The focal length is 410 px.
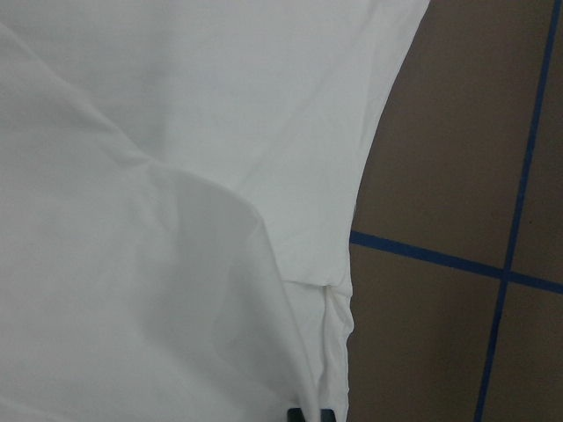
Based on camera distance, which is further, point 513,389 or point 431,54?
point 513,389

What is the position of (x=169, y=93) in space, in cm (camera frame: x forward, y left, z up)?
(25.1, 6.9, 7.4)

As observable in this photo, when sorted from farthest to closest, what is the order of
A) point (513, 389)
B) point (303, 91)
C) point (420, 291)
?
point (513, 389) > point (420, 291) > point (303, 91)

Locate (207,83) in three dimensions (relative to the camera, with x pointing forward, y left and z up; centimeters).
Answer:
(26.1, 4.8, 8.3)

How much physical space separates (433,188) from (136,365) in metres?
0.262

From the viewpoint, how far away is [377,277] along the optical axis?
0.325 metres

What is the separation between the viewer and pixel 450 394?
362mm

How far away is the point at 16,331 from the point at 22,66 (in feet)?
0.471

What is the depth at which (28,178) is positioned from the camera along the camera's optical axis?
22.1cm

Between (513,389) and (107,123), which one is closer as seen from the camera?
(107,123)

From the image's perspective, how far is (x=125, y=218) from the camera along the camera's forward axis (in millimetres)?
241

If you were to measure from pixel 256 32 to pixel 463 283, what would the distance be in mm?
272

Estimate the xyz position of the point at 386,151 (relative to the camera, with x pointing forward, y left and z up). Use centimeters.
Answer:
(32.5, -8.3, 4.9)

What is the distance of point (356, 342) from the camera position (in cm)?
31.9

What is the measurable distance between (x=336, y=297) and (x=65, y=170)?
19.5cm

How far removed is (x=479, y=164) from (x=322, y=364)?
0.224m

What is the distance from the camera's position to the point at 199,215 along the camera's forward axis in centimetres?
24.9

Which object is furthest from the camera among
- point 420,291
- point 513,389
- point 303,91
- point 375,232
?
point 513,389

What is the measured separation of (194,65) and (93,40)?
58 millimetres

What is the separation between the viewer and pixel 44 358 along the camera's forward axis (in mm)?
226

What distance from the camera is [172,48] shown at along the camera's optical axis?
0.251 meters

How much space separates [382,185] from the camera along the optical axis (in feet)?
1.063

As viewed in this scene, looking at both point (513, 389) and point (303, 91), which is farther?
point (513, 389)
